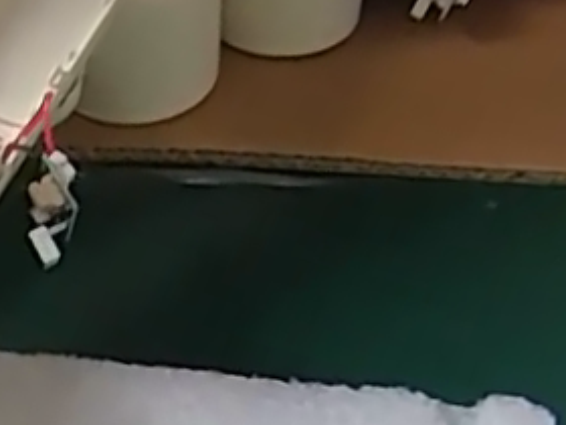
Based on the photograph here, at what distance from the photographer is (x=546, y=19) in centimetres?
42.0

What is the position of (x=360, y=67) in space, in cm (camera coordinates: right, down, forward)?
(2.5, -4.7, 38.0)

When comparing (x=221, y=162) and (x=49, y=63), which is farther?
(x=221, y=162)

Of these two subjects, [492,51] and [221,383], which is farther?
[492,51]

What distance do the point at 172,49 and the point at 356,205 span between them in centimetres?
7.3

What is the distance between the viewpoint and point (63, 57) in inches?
11.12

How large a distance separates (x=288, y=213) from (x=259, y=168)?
1.6 centimetres

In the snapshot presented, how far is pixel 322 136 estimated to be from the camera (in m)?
0.354

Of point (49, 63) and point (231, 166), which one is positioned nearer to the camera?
point (49, 63)

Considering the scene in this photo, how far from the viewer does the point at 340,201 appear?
1.159 ft

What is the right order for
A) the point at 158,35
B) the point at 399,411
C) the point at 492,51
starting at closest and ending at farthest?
the point at 399,411 → the point at 158,35 → the point at 492,51

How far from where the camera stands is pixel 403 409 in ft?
0.902

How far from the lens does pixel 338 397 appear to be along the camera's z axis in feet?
0.907

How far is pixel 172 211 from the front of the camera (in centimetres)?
35.1

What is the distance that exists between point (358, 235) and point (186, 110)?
6.6cm

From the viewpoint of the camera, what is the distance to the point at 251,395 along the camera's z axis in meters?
0.276

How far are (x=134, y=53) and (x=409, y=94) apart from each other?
0.090m

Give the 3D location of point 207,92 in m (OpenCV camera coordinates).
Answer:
(-0.024, -0.038, 0.363)

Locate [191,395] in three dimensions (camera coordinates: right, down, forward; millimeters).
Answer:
(-22, 44, 275)

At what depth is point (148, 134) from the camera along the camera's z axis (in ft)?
1.156

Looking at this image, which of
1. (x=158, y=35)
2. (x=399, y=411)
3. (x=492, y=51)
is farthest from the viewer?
(x=492, y=51)

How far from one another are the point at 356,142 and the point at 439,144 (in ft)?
0.082

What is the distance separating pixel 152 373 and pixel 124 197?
0.085 m
